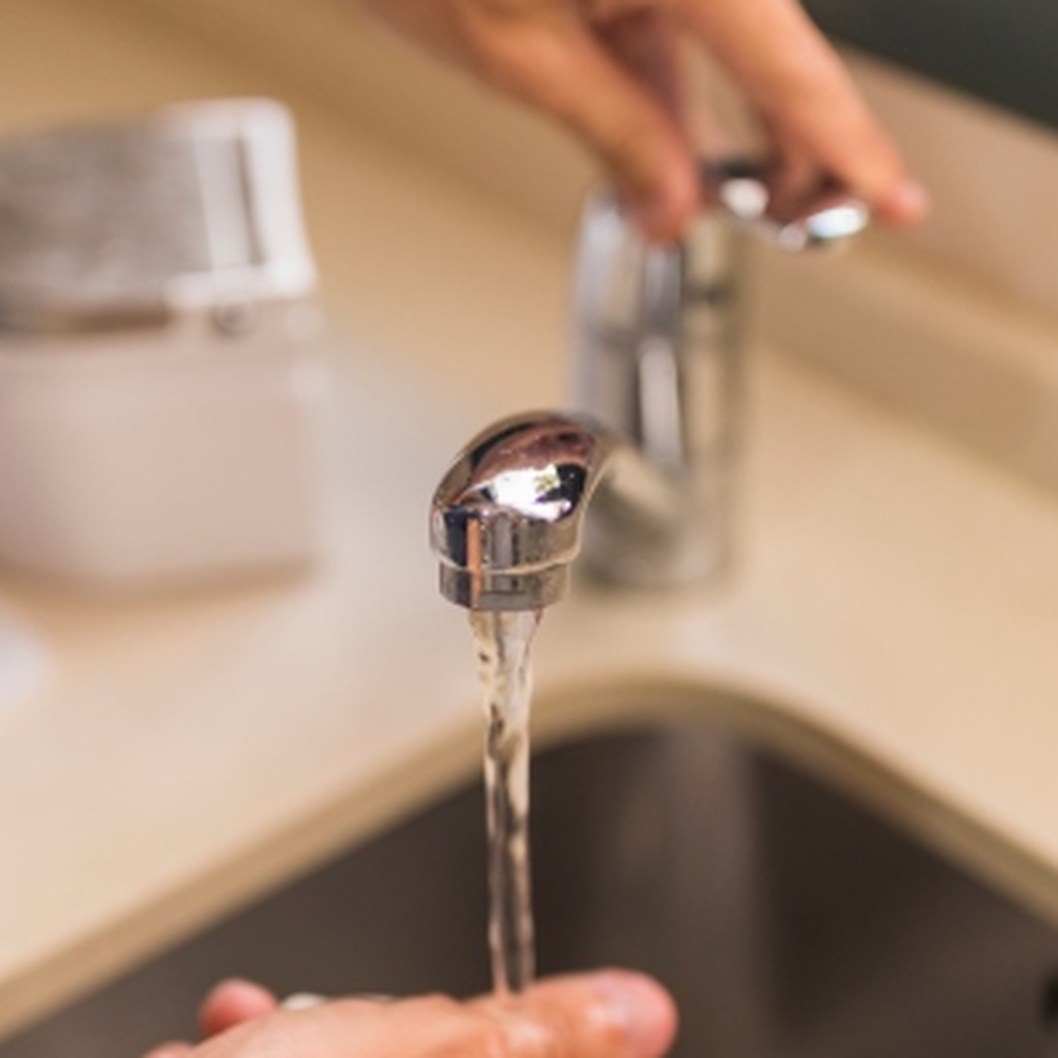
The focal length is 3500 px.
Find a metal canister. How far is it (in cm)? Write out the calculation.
Pixel: (125, 345)
Edge pixels: (101, 125), (149, 585)
Size in the image = sqrt((149 - 101)**2 + (585 - 125)**2) = 462 px
Actual size ~ 14.0 cm
Depth = focal length * actual size / size in the image = 3500 * 14.0 / 462 = 106.1 cm
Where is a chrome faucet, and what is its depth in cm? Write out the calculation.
Pixel: (630, 413)
Edge pixels: (503, 609), (771, 190)
Size in the image = sqrt((771 - 503)**2 + (609 - 190)**2) = 497 px
Actual size ~ 14.8 cm
Depth = focal length * actual size / size in the image = 3500 * 14.8 / 497 = 104.2 cm
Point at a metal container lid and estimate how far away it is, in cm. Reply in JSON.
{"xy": [115, 224], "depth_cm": 106.6}
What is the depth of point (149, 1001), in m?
1.014
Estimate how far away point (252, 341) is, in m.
1.038
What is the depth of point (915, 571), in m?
1.097
